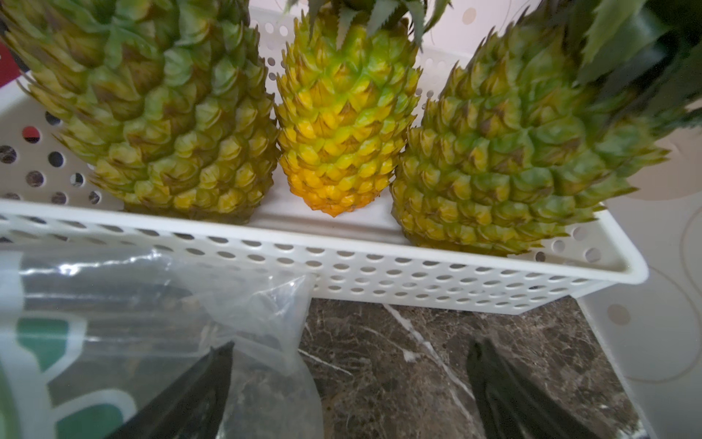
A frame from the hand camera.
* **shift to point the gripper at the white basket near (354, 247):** right 0.1 centimetres, then up 2.9 centimetres
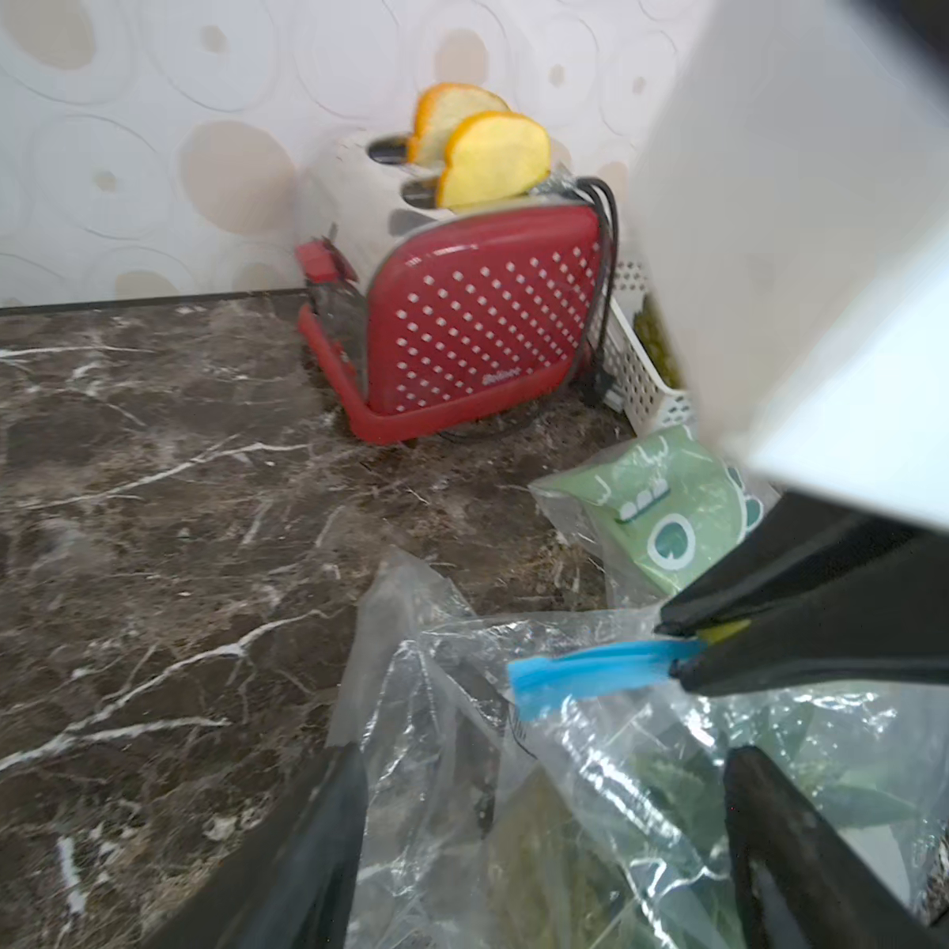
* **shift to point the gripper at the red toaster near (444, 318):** left 7.6 centimetres, then up 0.0 centimetres
